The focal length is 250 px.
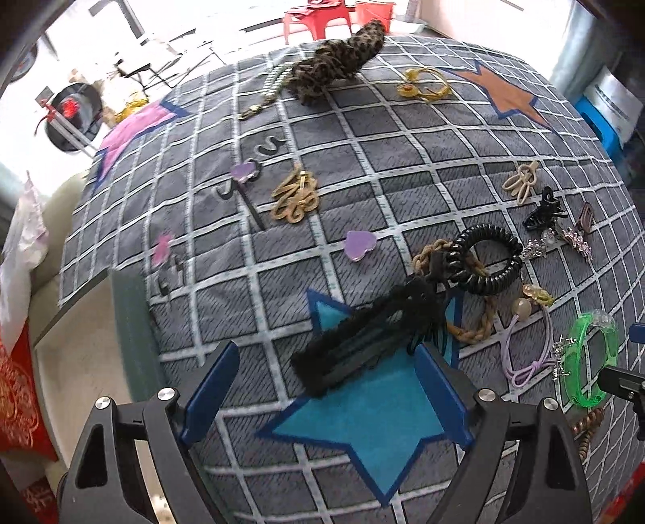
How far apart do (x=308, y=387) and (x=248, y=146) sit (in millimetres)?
175

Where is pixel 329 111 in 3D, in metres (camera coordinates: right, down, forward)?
(0.004, -0.135, 0.173)

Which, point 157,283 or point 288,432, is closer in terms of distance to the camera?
point 288,432

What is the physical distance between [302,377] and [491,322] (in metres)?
0.109

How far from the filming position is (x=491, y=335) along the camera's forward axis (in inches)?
4.61

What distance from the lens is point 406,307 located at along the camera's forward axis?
119mm

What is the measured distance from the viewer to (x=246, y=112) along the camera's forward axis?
187 mm

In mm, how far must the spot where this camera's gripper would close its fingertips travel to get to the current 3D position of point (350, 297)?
27

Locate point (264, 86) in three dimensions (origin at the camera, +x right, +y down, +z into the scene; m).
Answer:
(-0.063, -0.194, 0.197)

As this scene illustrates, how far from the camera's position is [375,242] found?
136 millimetres

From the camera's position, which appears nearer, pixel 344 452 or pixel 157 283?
pixel 344 452

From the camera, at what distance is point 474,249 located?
13.2cm

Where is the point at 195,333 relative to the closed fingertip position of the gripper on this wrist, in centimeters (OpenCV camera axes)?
(-7.8, 0.0, 0.3)

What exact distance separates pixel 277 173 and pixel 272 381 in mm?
132

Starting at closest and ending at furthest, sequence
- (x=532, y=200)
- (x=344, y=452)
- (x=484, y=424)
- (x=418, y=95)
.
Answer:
(x=484, y=424) < (x=344, y=452) < (x=532, y=200) < (x=418, y=95)

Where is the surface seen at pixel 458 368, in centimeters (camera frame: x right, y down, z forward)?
(7.2, 5.0, 11.4)

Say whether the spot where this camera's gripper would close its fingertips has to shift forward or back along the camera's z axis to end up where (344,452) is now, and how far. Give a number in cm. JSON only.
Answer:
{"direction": "back", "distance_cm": 2.1}

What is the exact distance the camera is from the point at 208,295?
0.456ft

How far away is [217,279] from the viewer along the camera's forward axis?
0.141 m

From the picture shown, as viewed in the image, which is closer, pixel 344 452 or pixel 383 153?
pixel 344 452

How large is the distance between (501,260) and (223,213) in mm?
183

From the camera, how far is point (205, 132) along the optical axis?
186mm

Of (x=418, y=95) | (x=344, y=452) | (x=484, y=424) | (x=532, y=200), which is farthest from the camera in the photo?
(x=418, y=95)

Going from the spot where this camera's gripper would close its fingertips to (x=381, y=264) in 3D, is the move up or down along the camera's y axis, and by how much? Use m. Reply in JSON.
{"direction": "up", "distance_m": 0.041}

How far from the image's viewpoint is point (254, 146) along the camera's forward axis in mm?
170

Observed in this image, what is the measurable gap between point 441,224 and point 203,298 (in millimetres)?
152

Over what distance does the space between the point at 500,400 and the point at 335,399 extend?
8.2 cm
